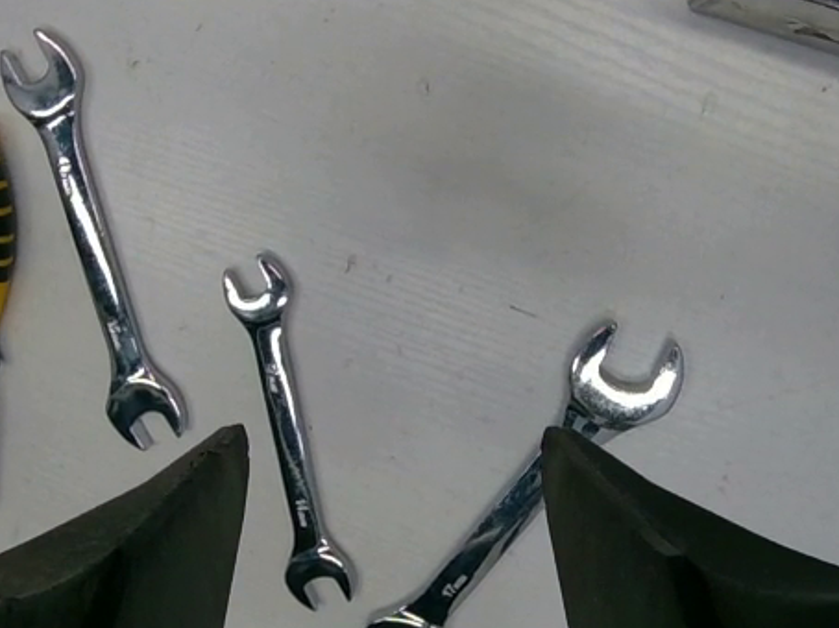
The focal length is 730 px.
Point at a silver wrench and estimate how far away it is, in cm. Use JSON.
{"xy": [48, 100], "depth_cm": 25.6}
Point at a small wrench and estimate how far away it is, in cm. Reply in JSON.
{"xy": [315, 558], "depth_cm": 29.7}
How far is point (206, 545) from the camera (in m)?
0.117
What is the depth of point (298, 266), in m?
0.262
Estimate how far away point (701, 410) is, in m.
0.254
